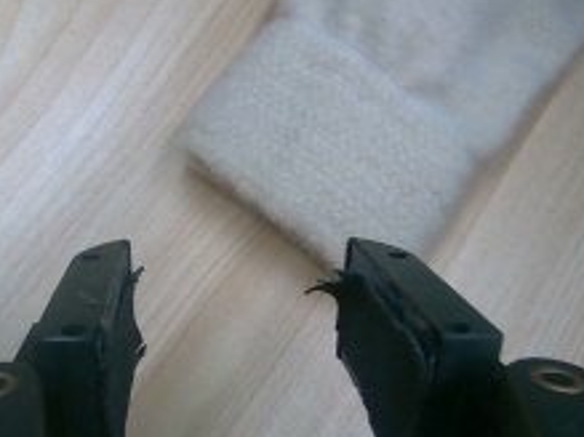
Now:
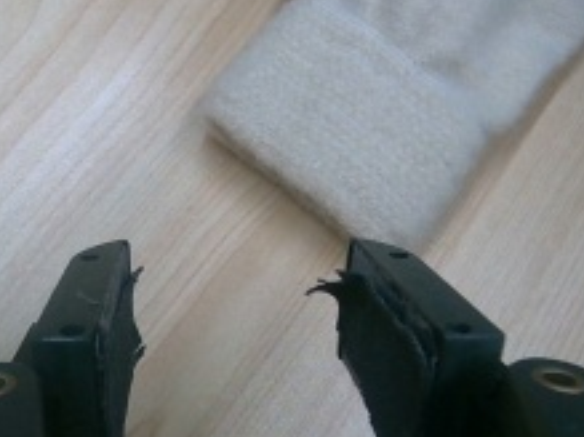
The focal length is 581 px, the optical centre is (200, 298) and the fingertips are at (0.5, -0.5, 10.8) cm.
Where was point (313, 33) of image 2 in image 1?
[293, 58]
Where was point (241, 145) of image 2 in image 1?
[221, 177]
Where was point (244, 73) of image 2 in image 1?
[222, 103]
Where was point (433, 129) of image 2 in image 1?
[419, 156]
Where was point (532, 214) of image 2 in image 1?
[522, 238]
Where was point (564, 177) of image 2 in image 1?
[554, 197]
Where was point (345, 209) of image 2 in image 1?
[329, 243]
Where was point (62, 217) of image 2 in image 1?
[38, 256]
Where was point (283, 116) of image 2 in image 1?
[264, 147]
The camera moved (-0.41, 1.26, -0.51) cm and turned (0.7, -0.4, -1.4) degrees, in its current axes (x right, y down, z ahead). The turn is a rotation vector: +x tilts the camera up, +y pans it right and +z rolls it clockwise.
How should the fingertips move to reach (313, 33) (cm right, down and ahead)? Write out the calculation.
Match in image 1: (293, 58)
Lens distortion: small
Without the rotation = (293, 58) rotated by (-0.7, 0.4, 1.4) degrees = (302, 68)
Parallax in y = 68 - 33 = 35 px
Pixels from centre = 68 - 298 = -230 px
Depth = (focal length × move down - pixels from centre × move ahead) / parallax = (581 × 1.26 - (-230) × (-0.51)) / 35 = (732.06 - 117.3) / 35 = 614.76 / 35 = 17.6 cm
Right of the camera = (x - centre x) × depth / focal length = (313 - 200) × 17.6 / 581 = 3.4 cm
Down from the camera = (y - centre y) × depth / focal length = (33 - 298) × 17.6 / 581 = -8.0 cm
From the fingertips = (right, down, depth) - fingertips = (3.4, -8.0, 17.6) - (0.5, -0.5, 10.8) = (2.9, -7.5, 6.8) cm
Between the fingers? no
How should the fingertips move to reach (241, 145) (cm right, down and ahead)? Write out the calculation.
Match in image 1: (221, 177)
Lens distortion: small
Without the rotation = (221, 177) rotated by (-0.7, 0.4, 1.4) degrees = (228, 185)
Parallax in y = 185 - 145 = 40 px
Pixels from centre = 185 - 298 = -113 px
Depth = (focal length × move down - pixels from centre × move ahead) / parallax = (581 × 1.26 - (-113) × (-0.51)) / 40 = (732.06 - 57.63) / 40 = 674.43 / 40 = 16.9 cm
Right of the camera = (x - centre x) × depth / focal length = (241 - 200) × 16.9 / 581 = 1.2 cm
Down from the camera = (y - centre y) × depth / focal length = (145 - 298) × 16.9 / 581 = -4.5 cm
From the fingertips = (right, down, depth) - fingertips = (1.2, -4.5, 16.9) - (0.5, -0.5, 10.8) = (0.7, -4.0, 6.1) cm
Between the fingers? no
